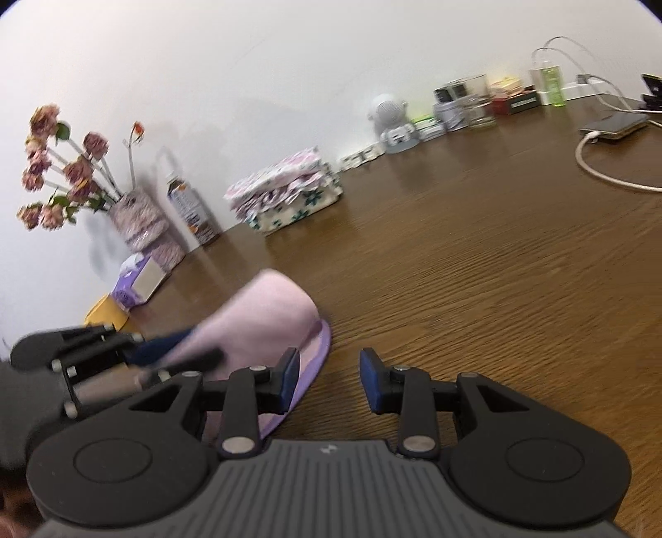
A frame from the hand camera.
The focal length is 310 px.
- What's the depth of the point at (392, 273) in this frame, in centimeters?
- approximately 28.2 cm
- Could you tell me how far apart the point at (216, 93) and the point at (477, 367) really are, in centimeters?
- approximately 76.6 cm
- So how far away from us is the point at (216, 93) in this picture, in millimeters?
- approximately 614 mm
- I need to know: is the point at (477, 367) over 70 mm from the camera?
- yes
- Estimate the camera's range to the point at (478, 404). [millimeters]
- approximately 67 mm
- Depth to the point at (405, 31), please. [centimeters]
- approximately 52.6 cm
